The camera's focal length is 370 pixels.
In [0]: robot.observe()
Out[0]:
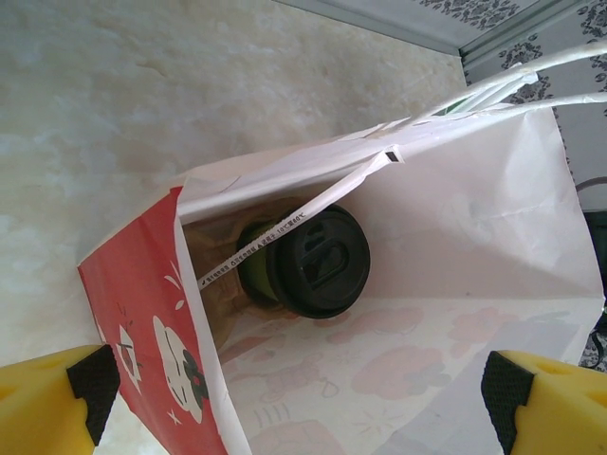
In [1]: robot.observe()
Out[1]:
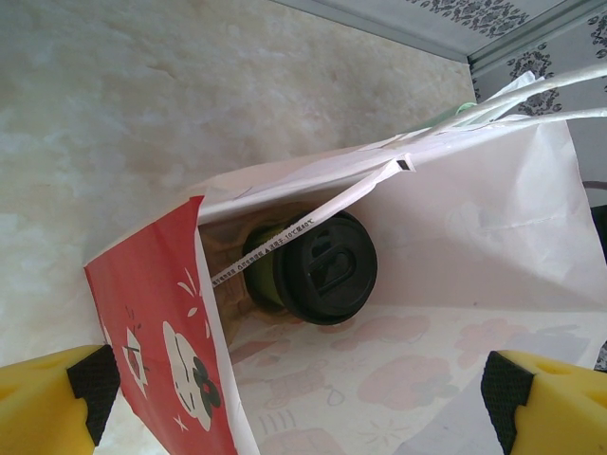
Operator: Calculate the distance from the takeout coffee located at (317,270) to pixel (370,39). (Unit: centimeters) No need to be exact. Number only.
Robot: 43
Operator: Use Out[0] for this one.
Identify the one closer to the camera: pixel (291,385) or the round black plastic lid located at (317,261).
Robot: pixel (291,385)
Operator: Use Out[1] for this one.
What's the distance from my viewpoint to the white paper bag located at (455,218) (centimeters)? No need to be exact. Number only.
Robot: 26
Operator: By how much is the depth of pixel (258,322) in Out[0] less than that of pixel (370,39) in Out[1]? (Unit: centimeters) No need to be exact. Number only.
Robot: 21
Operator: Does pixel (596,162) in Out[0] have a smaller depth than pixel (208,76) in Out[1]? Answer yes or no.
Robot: No
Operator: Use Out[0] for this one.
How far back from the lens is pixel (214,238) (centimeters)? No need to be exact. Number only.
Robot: 32
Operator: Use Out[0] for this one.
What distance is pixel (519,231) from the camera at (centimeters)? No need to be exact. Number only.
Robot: 23
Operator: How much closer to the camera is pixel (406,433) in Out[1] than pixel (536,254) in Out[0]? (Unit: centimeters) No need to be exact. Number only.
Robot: 5
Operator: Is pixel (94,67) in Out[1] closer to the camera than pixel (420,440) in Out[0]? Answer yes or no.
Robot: No
